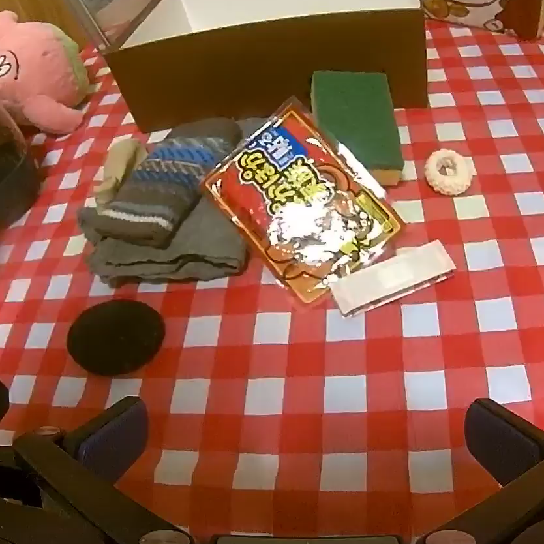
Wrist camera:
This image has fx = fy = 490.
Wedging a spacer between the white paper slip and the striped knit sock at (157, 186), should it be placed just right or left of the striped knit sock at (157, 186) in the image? right
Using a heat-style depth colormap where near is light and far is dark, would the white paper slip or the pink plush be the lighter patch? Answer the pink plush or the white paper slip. the white paper slip
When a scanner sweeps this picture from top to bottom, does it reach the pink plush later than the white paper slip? no
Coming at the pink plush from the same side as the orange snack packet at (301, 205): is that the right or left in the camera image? right
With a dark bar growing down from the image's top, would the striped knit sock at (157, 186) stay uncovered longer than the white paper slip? no
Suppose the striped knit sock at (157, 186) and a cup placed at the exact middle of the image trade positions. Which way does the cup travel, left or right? left
